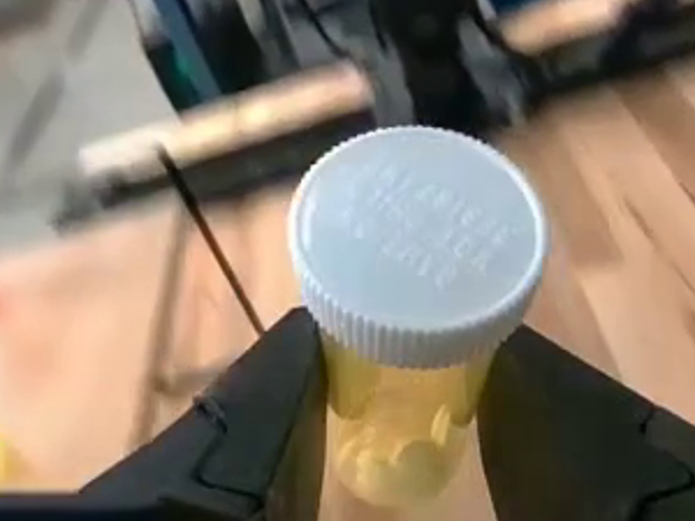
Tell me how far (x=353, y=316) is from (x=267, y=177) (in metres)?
0.602

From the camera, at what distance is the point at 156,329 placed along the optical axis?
343 millimetres

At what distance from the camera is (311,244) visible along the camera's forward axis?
78 mm

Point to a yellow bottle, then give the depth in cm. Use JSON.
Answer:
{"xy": [413, 339], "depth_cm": 7.4}

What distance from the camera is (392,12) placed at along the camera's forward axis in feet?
1.936

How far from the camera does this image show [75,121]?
9.901 ft

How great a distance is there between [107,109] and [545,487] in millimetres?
3142

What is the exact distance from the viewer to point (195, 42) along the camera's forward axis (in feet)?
5.430

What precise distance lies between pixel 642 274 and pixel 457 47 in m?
0.250

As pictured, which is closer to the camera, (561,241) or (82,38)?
(561,241)

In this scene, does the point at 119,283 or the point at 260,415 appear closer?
the point at 260,415

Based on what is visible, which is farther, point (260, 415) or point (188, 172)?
point (188, 172)

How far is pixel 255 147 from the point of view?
0.703m

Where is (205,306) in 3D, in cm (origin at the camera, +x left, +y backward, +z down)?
(11.0, -58.0, 3.5)

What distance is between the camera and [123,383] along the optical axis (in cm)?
32.4

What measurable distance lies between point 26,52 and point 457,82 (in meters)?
3.822

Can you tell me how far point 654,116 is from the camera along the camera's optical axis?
0.572 metres

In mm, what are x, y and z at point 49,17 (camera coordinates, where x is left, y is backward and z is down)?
(1695, -4171, -1384)
